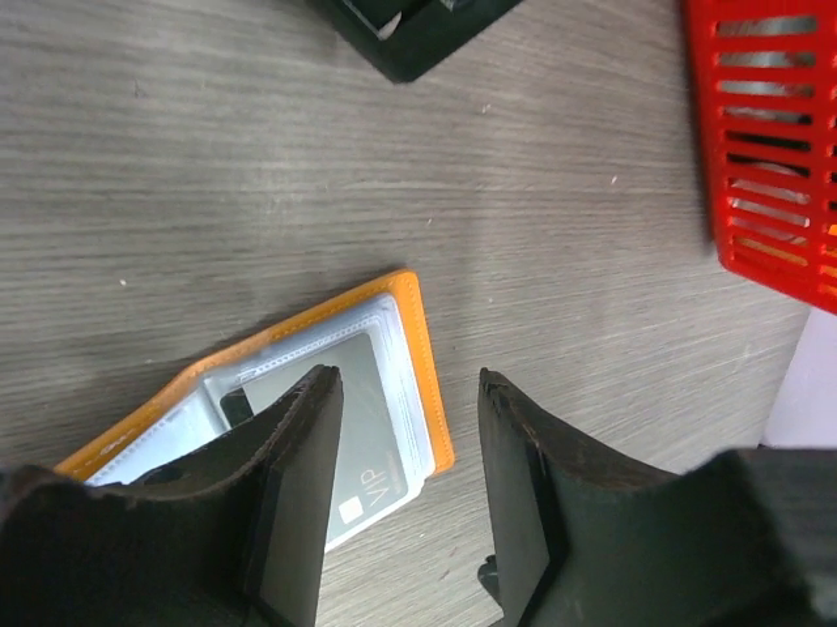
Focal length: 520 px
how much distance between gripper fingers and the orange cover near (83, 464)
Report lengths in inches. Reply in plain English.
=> The orange cover near (83, 464) sits 3.9 in from the gripper's fingertips.
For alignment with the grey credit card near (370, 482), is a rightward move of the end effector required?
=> No.
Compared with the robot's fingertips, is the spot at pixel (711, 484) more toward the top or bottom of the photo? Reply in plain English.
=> The spot at pixel (711, 484) is closer to the bottom edge than the robot's fingertips.
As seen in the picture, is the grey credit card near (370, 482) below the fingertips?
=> Yes.
